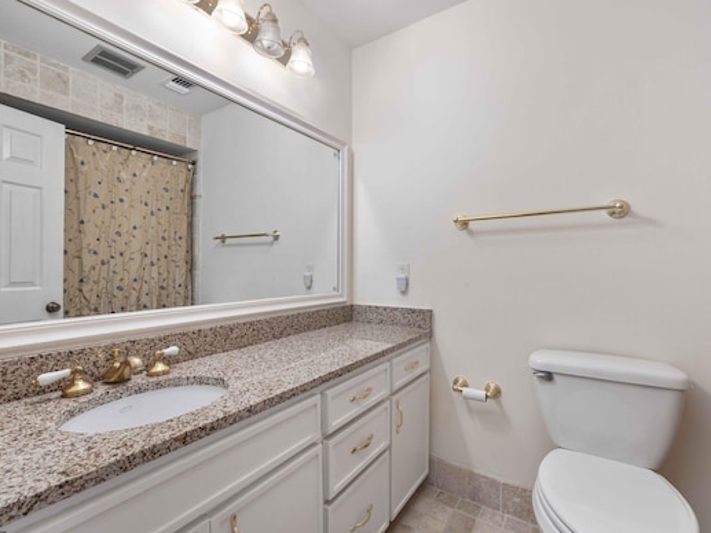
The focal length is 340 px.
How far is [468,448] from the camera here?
1.67 meters

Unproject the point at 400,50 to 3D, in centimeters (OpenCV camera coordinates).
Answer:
(25, -118, 185)

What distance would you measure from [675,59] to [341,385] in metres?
1.70

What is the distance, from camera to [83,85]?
103 cm

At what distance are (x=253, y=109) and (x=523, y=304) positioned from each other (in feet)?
4.79

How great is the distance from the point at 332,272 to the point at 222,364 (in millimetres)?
887

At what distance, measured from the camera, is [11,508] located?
47cm

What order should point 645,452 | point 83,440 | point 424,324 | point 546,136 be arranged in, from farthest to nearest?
point 424,324 > point 546,136 > point 645,452 > point 83,440

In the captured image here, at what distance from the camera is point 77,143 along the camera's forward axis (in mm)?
1035

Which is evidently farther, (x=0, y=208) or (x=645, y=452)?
(x=645, y=452)

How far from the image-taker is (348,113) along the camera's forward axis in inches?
78.8

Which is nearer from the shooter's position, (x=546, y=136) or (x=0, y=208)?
(x=0, y=208)

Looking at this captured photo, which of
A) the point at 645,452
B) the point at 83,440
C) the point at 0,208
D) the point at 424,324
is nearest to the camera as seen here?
the point at 83,440

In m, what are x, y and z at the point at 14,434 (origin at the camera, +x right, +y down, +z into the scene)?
(-0.67, 0.33, 0.67)

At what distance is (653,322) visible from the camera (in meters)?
1.27

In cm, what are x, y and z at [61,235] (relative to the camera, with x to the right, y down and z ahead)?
(-85, -9, 100)

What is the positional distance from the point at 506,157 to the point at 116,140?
5.10ft

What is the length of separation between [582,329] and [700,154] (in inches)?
29.6

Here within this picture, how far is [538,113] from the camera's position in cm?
150

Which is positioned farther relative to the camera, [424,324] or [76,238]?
[424,324]

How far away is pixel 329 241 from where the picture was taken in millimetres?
1934

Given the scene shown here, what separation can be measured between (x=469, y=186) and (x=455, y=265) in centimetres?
40

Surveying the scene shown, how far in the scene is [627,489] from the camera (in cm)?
101
